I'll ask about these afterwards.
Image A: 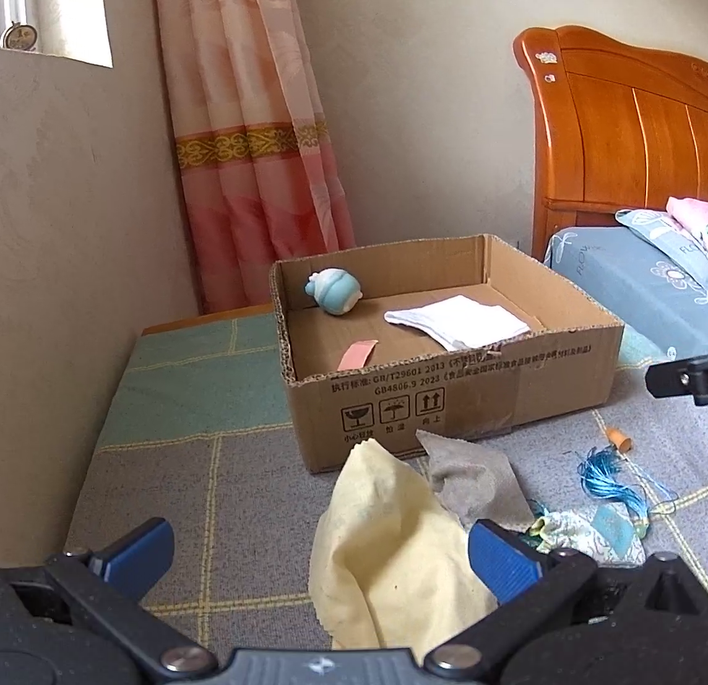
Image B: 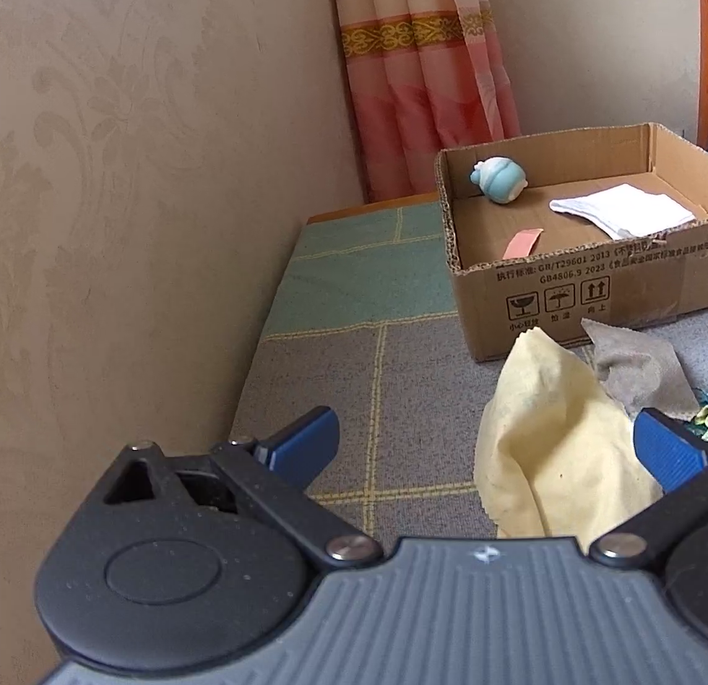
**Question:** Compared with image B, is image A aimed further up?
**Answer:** Yes

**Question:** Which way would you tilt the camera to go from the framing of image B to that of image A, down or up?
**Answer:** Up

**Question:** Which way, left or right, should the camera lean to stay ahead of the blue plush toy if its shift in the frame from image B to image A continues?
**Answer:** Left

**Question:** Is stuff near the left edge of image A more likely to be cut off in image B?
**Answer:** No

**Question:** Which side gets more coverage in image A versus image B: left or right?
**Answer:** Right

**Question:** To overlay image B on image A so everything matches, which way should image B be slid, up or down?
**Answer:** Down

